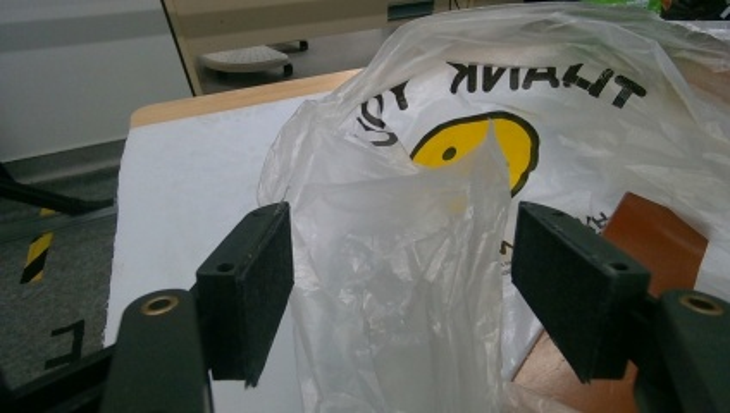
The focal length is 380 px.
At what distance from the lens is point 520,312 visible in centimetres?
22.6

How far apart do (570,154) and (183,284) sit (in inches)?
11.35

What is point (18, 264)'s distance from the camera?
1.02 metres

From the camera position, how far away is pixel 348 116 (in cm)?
22.3

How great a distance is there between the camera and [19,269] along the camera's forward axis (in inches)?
39.63

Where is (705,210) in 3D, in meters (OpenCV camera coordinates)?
(0.201, 0.002, 0.219)

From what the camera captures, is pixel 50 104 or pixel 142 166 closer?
pixel 142 166

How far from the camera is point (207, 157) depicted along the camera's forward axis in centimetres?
36.4

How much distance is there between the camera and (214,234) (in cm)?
28.9

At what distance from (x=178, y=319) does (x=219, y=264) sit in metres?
0.01

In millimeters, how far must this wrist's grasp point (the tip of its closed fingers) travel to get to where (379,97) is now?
138

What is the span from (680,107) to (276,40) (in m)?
1.40

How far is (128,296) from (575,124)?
0.32 metres

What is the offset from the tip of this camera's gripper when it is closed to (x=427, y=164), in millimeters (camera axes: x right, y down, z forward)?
(34, -37, 150)

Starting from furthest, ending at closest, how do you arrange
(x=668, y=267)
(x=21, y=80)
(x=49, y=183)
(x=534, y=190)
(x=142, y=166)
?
(x=49, y=183)
(x=21, y=80)
(x=142, y=166)
(x=534, y=190)
(x=668, y=267)

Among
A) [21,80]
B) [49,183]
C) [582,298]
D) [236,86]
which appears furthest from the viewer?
[236,86]

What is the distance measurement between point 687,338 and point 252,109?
441 mm

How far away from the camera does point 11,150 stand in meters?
1.20

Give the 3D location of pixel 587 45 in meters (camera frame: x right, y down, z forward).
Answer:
(0.130, -0.094, 0.217)

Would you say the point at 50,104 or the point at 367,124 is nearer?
the point at 367,124

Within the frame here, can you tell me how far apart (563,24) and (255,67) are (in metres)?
1.76

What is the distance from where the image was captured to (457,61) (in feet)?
0.75

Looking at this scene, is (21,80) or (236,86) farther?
(236,86)

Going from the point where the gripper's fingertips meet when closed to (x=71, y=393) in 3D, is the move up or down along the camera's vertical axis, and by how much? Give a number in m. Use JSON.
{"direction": "down", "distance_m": 0.021}

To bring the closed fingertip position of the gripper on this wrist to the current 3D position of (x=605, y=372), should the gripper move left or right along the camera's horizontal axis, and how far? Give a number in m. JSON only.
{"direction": "right", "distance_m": 0.036}

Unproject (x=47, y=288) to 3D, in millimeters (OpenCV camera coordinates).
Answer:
(-829, 213, 966)

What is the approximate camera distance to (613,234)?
0.726ft
